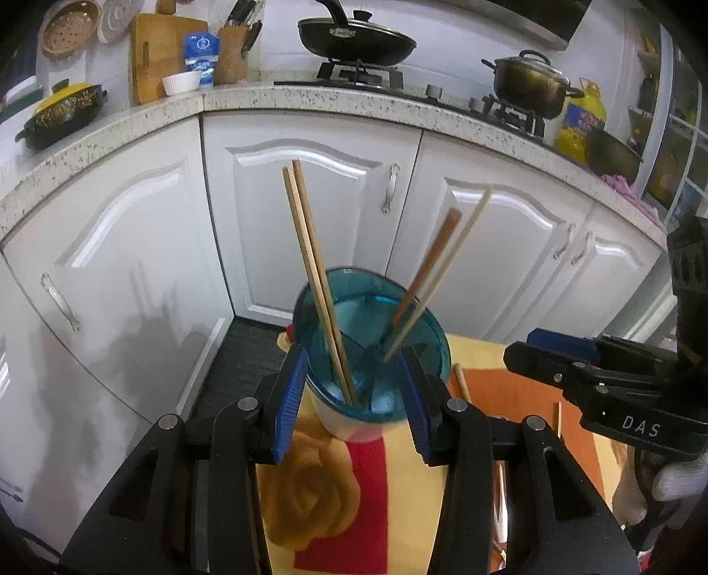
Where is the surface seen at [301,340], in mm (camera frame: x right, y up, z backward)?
(-33, -34, -178)

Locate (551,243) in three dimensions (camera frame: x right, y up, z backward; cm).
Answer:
(48.2, 10.9, -51.6)

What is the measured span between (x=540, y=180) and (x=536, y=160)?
0.202ft

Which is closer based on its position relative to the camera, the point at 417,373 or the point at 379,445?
the point at 417,373

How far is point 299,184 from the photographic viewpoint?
6.73 inches

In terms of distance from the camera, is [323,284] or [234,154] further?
[234,154]

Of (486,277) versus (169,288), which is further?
(486,277)

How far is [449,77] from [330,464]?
3.657 ft

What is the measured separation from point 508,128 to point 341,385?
575 millimetres

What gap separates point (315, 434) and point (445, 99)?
1065 millimetres

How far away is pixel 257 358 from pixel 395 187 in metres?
0.660

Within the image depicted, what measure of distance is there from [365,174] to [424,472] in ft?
1.612

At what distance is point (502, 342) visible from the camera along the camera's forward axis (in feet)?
2.598

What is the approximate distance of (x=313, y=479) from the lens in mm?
214

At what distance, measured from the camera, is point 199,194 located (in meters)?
0.526

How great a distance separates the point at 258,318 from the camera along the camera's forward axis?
85.9cm

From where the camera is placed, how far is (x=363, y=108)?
0.383m

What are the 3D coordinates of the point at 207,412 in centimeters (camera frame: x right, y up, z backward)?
(-42.1, -36.2, -66.7)

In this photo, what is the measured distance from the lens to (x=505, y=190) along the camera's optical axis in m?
0.462

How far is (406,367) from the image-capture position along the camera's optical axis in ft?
0.337

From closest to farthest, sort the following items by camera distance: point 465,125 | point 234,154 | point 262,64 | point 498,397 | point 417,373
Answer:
point 417,373
point 498,397
point 465,125
point 234,154
point 262,64

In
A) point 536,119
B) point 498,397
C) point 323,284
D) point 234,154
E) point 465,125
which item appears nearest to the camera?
point 323,284

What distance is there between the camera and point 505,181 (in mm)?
447
